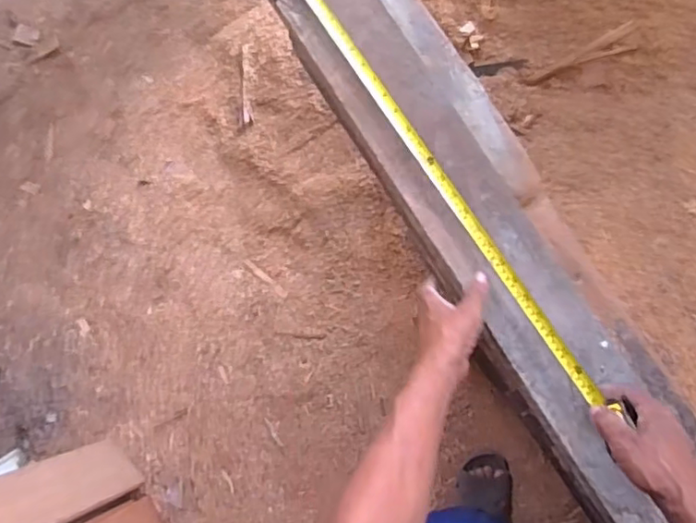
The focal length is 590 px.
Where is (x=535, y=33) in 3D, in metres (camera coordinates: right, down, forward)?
(0.409, -0.491, 1.275)

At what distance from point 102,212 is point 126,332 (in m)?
0.323

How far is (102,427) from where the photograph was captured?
1.498 m

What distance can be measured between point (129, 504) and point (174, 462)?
12.8 cm

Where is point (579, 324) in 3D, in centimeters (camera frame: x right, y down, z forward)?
(27.9, 7.6, 69.0)

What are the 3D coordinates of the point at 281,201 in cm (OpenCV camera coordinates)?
(-16.0, -14.5, 149.9)

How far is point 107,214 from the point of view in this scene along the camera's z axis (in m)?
1.617

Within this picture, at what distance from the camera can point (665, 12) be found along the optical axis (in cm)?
111.0

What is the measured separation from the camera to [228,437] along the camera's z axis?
1462 mm

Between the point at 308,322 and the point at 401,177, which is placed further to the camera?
the point at 308,322

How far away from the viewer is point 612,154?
110.1cm

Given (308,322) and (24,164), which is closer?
(308,322)

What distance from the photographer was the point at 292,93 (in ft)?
4.956

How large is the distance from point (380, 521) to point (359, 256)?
0.988 m

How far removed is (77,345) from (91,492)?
39.9 centimetres

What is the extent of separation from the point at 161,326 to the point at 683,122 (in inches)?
49.74

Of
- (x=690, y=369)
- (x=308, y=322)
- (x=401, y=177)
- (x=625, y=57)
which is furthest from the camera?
(x=308, y=322)

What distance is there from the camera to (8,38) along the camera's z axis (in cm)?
174.7

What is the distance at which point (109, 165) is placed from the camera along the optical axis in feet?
5.343

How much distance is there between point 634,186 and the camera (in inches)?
40.32

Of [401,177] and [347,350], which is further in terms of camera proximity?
[347,350]

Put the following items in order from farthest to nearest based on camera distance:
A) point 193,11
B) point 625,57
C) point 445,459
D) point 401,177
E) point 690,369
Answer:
1. point 193,11
2. point 445,459
3. point 625,57
4. point 690,369
5. point 401,177

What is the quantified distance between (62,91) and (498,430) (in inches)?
56.75
